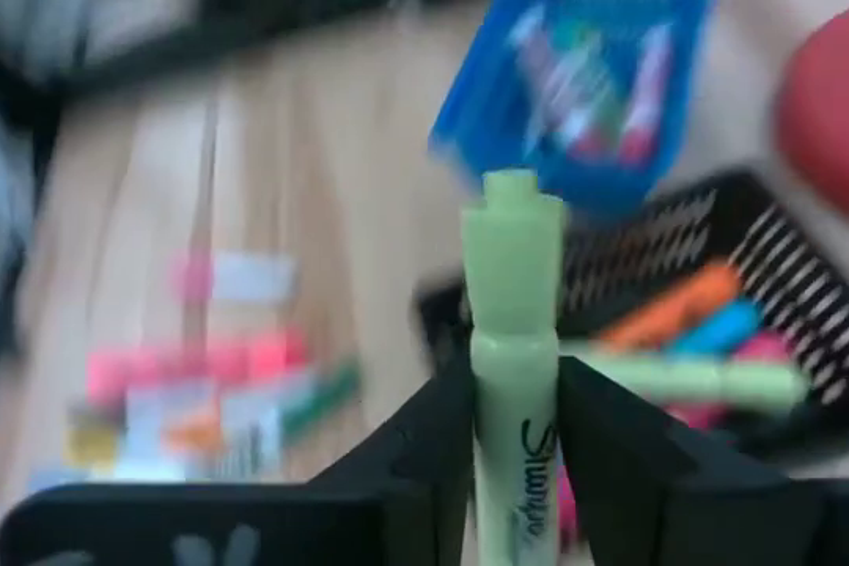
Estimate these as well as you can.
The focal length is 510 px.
How would the gripper need to translate, in its own coordinates, for its tips to touch the light green marker near column 513, row 299 in centimetres?
=> left: 0.2 cm / up: 2.1 cm / back: 1.2 cm
